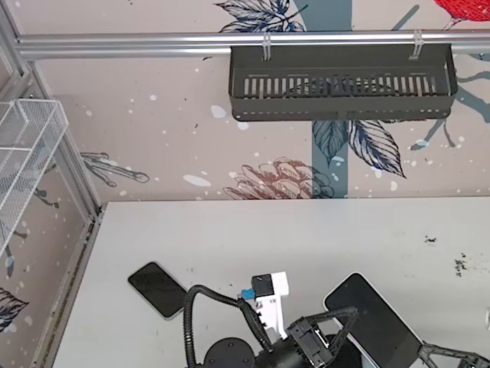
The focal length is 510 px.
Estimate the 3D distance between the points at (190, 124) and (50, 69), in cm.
29.0
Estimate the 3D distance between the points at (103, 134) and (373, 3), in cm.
65.0
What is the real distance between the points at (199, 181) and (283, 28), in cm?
43.6
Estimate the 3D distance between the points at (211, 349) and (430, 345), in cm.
30.7
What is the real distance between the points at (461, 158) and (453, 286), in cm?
32.5
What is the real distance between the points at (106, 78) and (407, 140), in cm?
66.3
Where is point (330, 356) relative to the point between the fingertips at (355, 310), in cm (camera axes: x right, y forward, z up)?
-3.6, -4.9, -5.2
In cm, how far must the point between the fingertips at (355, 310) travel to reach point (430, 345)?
11.5
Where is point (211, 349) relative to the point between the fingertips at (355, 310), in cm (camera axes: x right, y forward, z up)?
-17.4, -12.0, -2.8
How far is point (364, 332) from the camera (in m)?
0.70
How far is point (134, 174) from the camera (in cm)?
123.0
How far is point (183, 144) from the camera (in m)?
1.17
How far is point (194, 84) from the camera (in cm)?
104.8
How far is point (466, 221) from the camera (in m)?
1.23
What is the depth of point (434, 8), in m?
0.95
